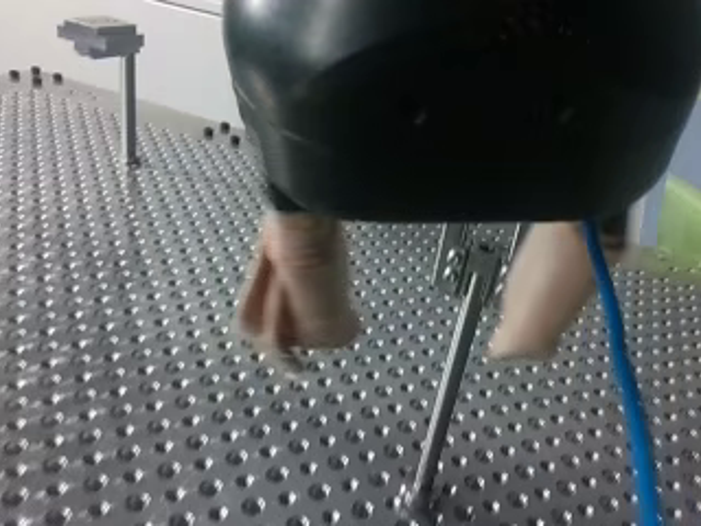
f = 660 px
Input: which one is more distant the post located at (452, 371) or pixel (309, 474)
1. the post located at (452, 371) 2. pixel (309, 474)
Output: 2
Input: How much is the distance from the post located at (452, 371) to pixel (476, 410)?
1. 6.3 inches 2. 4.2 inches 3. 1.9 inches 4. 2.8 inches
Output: 2
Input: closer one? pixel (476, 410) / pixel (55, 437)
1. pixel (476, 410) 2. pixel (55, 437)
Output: 2
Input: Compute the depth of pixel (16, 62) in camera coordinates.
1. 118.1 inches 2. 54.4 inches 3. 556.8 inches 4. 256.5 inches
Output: 2
